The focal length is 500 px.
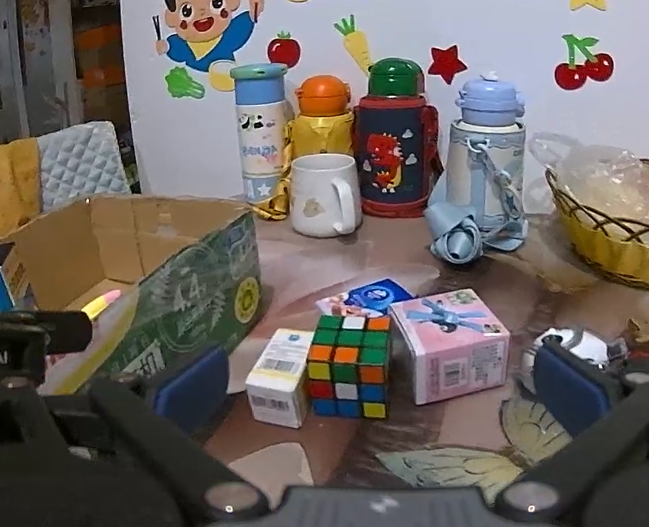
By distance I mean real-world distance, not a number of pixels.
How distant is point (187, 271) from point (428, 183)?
0.380 meters

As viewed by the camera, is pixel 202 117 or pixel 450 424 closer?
pixel 450 424

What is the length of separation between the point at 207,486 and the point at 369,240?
513 mm

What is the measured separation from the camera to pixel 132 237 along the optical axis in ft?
1.539

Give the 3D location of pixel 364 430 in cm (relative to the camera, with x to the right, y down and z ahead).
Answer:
(2.4, 10.7, 31.3)

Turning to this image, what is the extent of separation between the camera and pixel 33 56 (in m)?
2.401

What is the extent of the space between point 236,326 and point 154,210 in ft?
0.456

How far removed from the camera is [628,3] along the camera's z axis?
0.465m

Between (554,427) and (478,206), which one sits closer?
(554,427)

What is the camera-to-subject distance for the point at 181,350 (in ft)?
1.078

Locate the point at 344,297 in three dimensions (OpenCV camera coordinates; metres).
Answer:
(0.016, 0.027, 0.411)

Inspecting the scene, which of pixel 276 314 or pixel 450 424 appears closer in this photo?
pixel 450 424

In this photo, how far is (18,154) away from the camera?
62.7 cm

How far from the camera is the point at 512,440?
0.289 m

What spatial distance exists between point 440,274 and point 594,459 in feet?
1.416

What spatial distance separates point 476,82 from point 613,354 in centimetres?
35.2

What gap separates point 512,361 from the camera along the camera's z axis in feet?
1.167

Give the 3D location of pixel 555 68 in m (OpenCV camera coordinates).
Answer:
(0.279, -0.237, 0.542)

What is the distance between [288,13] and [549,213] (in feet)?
1.476

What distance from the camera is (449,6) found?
0.561 metres

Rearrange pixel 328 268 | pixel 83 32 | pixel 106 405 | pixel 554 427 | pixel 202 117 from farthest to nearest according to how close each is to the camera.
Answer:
pixel 83 32 → pixel 202 117 → pixel 328 268 → pixel 554 427 → pixel 106 405

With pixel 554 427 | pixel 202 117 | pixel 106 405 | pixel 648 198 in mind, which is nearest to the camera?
pixel 106 405

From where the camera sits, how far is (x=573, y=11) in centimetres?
50.0
